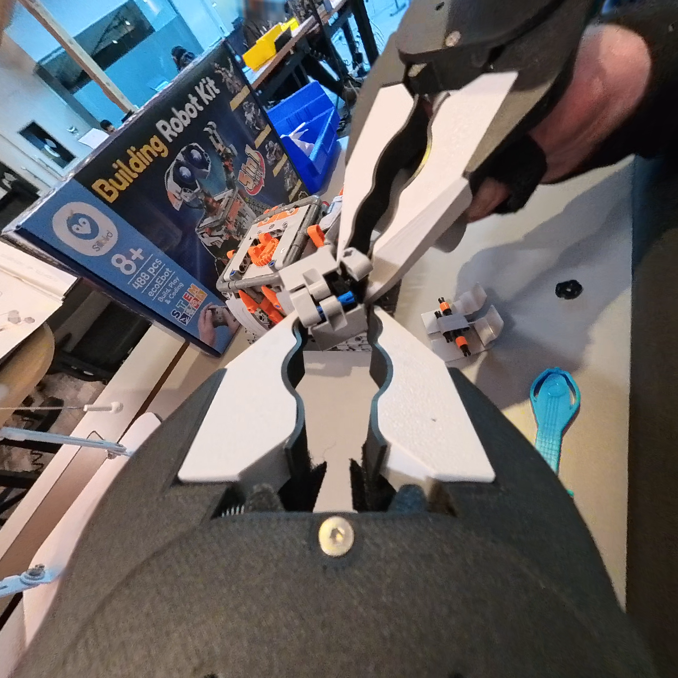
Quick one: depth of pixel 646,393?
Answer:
I'd say 0.16 m.
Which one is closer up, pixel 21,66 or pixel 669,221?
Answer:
Pixel 669,221.
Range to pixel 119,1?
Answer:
Somewhere near 4.52 m.
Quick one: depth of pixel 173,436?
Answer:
It's roughly 0.07 m from the lens.
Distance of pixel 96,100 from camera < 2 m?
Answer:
No
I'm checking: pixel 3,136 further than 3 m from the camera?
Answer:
Yes
